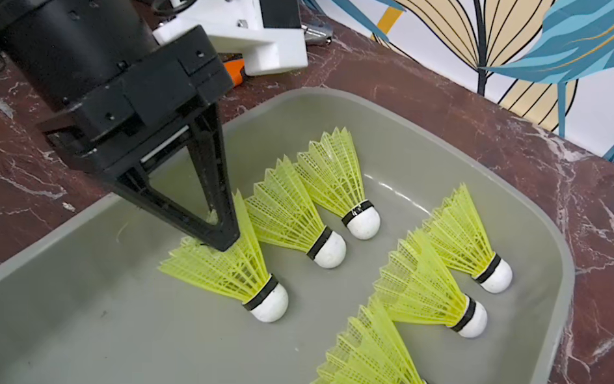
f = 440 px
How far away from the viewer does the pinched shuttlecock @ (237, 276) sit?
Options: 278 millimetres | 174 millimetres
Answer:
278 millimetres
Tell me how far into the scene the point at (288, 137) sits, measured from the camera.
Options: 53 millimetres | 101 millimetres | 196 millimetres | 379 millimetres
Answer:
379 millimetres
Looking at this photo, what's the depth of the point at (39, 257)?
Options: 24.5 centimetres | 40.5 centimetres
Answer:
24.5 centimetres
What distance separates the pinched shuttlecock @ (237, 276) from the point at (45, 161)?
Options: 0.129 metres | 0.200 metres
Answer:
0.200 metres
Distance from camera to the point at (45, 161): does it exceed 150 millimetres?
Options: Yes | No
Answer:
Yes
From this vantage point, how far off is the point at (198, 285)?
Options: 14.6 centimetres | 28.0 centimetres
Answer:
28.0 centimetres
